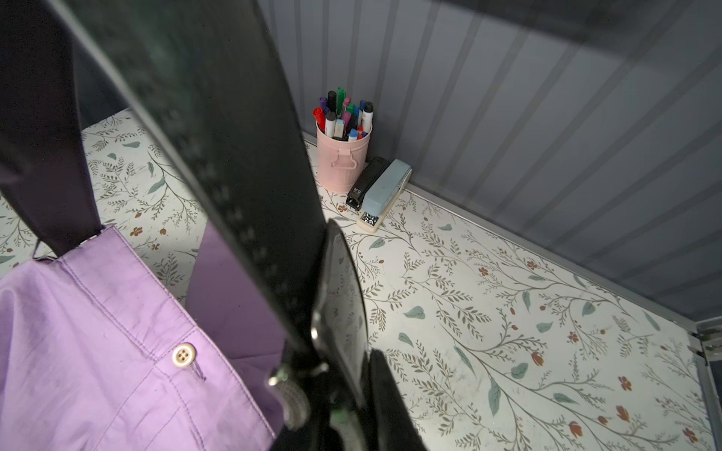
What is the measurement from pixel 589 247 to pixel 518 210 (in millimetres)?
126

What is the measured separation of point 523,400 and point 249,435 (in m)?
0.338

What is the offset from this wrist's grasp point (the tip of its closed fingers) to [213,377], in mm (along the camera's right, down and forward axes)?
(-101, 57, 91)

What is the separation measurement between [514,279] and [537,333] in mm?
80

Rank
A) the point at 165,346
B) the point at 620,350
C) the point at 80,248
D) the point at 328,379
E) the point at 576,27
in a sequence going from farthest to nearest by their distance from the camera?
1. the point at 620,350
2. the point at 576,27
3. the point at 80,248
4. the point at 165,346
5. the point at 328,379

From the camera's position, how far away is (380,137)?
505mm

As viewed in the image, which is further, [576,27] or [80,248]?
[576,27]

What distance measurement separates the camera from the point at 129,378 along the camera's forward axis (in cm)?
19.0

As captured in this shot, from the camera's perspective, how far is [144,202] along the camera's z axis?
0.430 m

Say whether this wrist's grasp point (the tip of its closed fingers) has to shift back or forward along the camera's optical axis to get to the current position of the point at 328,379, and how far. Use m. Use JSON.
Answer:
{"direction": "back", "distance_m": 0.046}

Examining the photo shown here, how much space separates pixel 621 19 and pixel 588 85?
61 millimetres

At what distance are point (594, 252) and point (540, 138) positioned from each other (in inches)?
9.15

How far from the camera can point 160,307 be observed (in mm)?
209

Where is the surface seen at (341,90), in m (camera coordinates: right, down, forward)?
(-0.014, -0.198, 0.412)

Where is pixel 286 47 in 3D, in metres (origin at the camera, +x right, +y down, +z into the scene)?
(-0.122, -0.310, 0.484)

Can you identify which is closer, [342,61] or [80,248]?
[80,248]

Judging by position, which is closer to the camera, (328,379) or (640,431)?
(328,379)

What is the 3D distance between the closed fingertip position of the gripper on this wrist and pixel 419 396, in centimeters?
28.2

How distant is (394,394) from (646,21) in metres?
0.414

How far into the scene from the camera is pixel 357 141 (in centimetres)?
39.6

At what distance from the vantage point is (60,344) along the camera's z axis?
0.200 meters

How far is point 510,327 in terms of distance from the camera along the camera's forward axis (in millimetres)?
374

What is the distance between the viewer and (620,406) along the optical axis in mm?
331

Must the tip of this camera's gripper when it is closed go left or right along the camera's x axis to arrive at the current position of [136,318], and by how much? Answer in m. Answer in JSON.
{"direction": "left", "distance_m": 0.169}

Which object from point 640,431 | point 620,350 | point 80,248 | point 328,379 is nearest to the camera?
point 328,379

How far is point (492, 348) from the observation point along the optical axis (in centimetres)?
35.6

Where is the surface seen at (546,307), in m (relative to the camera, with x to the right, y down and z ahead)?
(0.308, 0.127, 0.396)
